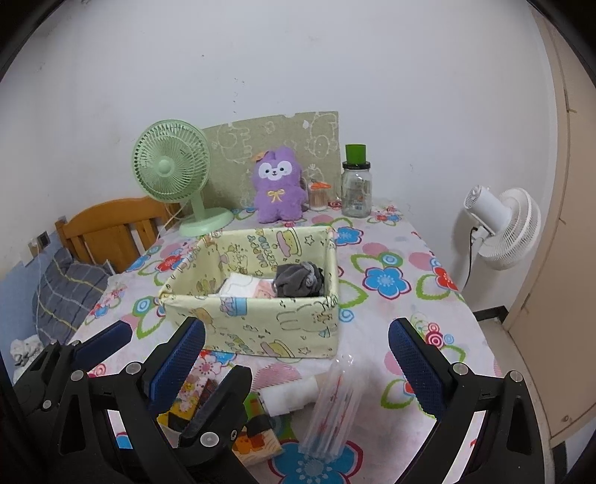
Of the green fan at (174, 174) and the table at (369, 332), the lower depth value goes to the table.
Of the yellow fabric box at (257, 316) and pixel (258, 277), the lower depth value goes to the yellow fabric box at (257, 316).
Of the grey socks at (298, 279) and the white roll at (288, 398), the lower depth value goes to the white roll.
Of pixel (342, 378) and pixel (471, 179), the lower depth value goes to pixel (342, 378).
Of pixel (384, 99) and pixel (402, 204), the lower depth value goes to pixel (384, 99).
